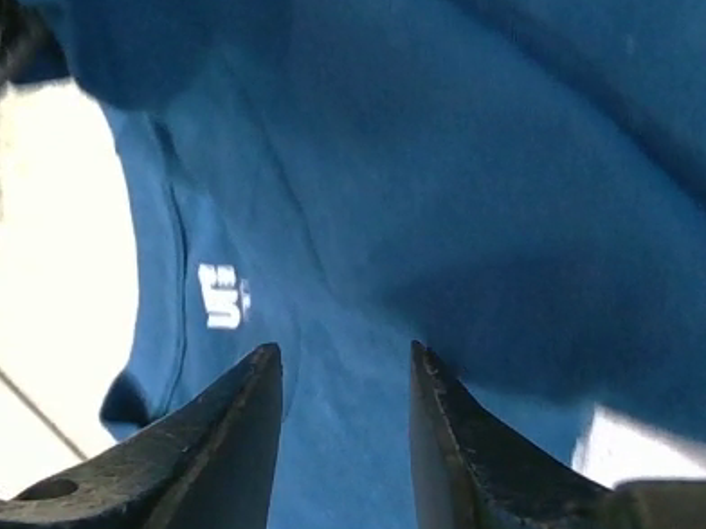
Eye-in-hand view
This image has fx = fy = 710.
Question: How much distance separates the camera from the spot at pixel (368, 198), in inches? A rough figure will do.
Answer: 6 inches

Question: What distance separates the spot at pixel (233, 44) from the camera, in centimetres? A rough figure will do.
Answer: 15 centimetres

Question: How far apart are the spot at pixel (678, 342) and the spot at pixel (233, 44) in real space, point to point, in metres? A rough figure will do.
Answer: 0.10 metres

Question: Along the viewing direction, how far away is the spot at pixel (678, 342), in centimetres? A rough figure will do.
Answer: 12 centimetres

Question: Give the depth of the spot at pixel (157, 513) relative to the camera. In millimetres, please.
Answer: 69 millimetres

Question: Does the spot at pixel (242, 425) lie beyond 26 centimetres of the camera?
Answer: No

